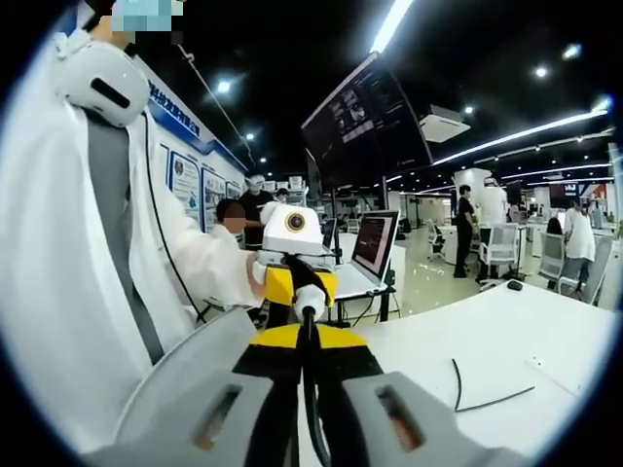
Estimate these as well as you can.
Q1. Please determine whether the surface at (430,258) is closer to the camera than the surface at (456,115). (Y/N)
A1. N.

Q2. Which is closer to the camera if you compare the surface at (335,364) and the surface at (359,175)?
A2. The surface at (335,364).

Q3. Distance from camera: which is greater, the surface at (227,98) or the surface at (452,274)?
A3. The surface at (452,274).

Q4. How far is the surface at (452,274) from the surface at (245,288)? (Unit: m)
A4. 3.82 m.

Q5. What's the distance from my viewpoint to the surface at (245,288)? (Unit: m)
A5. 0.31 m.

